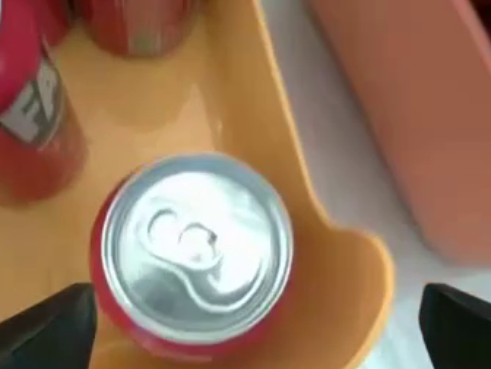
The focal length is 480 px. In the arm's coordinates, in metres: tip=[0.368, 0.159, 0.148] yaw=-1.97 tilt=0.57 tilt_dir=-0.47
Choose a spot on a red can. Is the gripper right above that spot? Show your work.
Red can: pixel (195, 249)
Going straight down, the gripper lands at: (256, 314)
Error right in the image ~ -0.019 m
Error up in the image ~ 0.018 m
Image right, in the arm's axes = (cos(yaw), sin(yaw)) = (cos(-1.97), sin(-1.97)) = (-0.389, -0.921)
Image up, in the arm's axes = (-sin(yaw), cos(yaw)) = (0.921, -0.389)
Move = error right * image right + error up * image up = -0.019 * (-0.389, -0.921) + 0.018 * (0.921, -0.389) = (0.024, 0.010) m
Goal = tip + move = (0.368, 0.159) + (0.024, 0.010) = (0.392, 0.169) m
Length of the move = sqrt(0.024**2 + 0.010**2) = 0.026 m
Lined up (within 0.02 m)? 0.026 >= 0.02, so no
